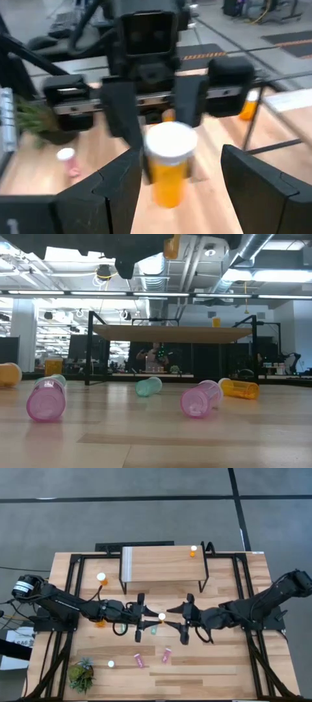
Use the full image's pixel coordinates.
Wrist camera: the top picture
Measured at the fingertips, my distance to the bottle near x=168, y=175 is 1.6 centimeters.
